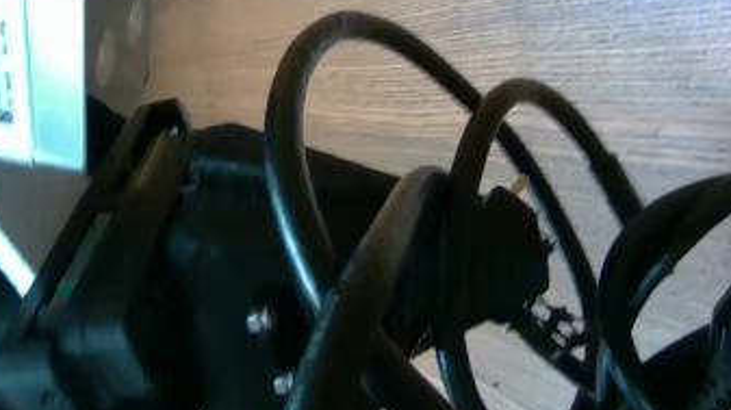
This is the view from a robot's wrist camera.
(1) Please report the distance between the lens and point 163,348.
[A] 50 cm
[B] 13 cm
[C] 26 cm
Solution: B
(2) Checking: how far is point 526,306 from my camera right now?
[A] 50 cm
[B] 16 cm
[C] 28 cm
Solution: B
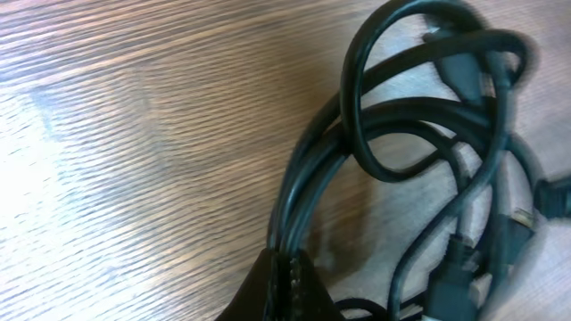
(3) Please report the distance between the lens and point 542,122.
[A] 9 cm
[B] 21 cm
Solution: B
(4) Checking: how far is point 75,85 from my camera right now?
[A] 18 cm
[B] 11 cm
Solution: B
